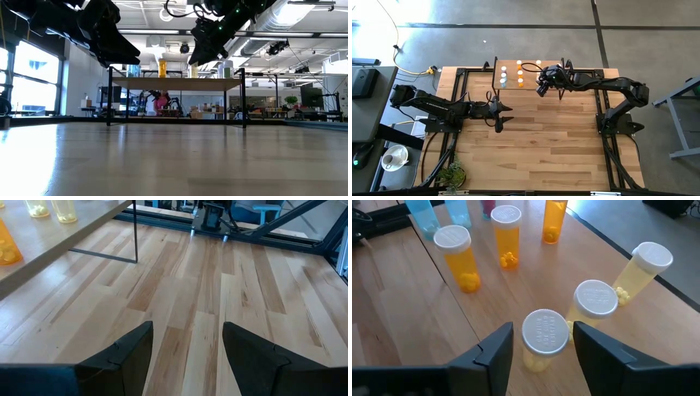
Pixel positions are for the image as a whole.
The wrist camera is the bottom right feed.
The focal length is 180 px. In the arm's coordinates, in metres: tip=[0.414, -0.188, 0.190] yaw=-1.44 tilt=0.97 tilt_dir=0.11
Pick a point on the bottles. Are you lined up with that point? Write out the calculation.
Bottles: pixel (506, 235)
Where the gripper would land if it went straight down: (546, 327)
Error right in the image ~ -0.031 m
Error up in the image ~ 0.087 m
Image right, in the arm's axes = (cos(yaw), sin(yaw)) = (cos(-1.44), sin(-1.44)) = (0.130, -0.991)
Image up, in the arm's axes = (-sin(yaw), cos(yaw)) = (0.991, 0.130)
Move = error right * image right + error up * image up = -0.031 * (0.130, -0.991) + 0.087 * (0.991, 0.130) = (0.082, 0.042) m
Goal = tip + move = (0.414, -0.188) + (0.082, 0.042) = (0.496, -0.146) m
Distance to move = sqrt(0.082**2 + 0.042**2) = 0.092 m
Lined up (within 0.02 m)? 0.092 >= 0.02, so no
